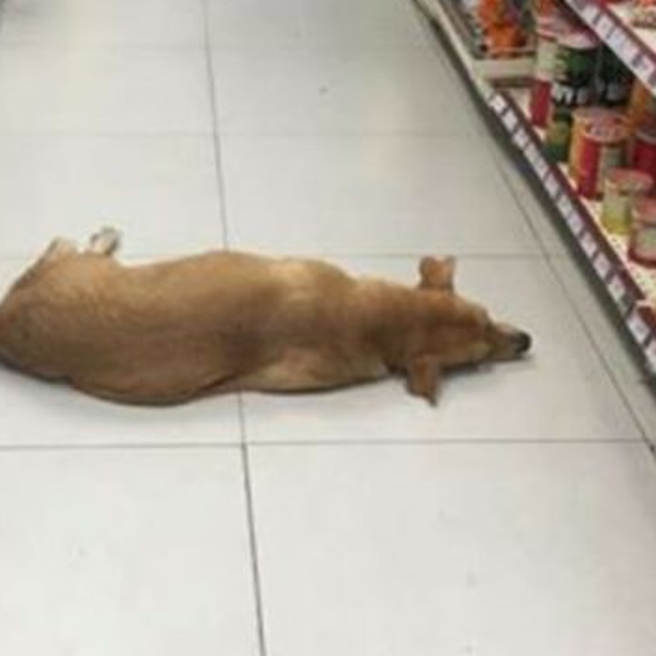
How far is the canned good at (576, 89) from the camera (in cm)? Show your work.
Edges: (579, 31), (562, 161)
Actual size ≈ 30.3 cm
Size in the image = √((579 - 562)² + (161 - 31)²) = 131 px
Focal length ≈ 1440 px
Distance = focal length · actual size / size in the image = 1440 · 30.3 / 131 = 333.1 cm
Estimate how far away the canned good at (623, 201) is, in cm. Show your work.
Edges: (644, 172), (608, 231)
Actual size ≈ 14.5 cm
Size in the image = √((644 - 608)² + (231 - 172)²) = 69 px
Distance = focal length · actual size / size in the image = 1440 · 14.5 / 69 = 302.6 cm
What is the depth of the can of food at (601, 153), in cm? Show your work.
Edges: (603, 108), (591, 199)
Actual size ≈ 20.1 cm
Size in the image = √((603 - 591)² + (199 - 108)²) = 92 px
Distance = focal length · actual size / size in the image = 1440 · 20.1 / 92 = 314.6 cm
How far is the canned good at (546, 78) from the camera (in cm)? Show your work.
Edges: (549, 13), (539, 128)
Actual size ≈ 28.2 cm
Size in the image = √((549 - 539)² + (128 - 13)²) = 115 px
Distance = focal length · actual size / size in the image = 1440 · 28.2 / 115 = 353.1 cm
